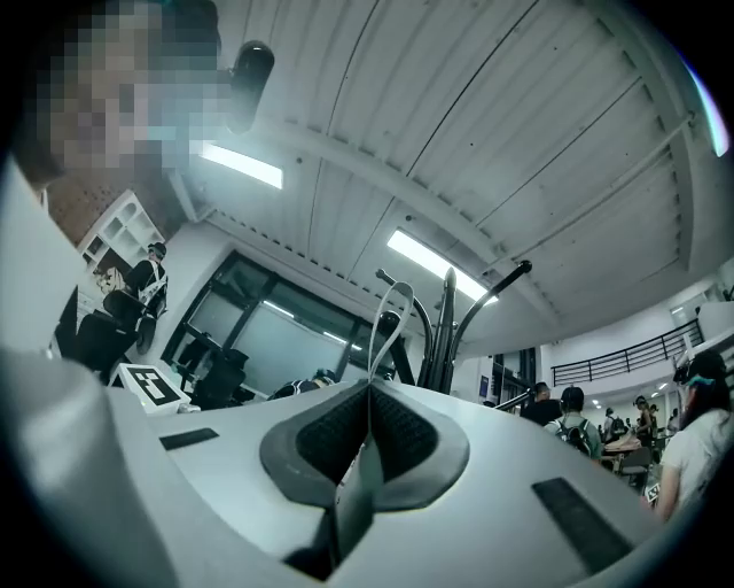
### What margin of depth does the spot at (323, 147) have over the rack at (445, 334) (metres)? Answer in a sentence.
Subtracting the depth of the rack at (445, 334) from that of the spot at (323, 147) gives 0.75 m.

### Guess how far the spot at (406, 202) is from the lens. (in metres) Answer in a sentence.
The distance between the camera and the spot at (406, 202) comes out to 1.22 m.

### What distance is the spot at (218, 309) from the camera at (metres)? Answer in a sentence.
Looking through the camera, the spot at (218, 309) is about 2.25 m away.

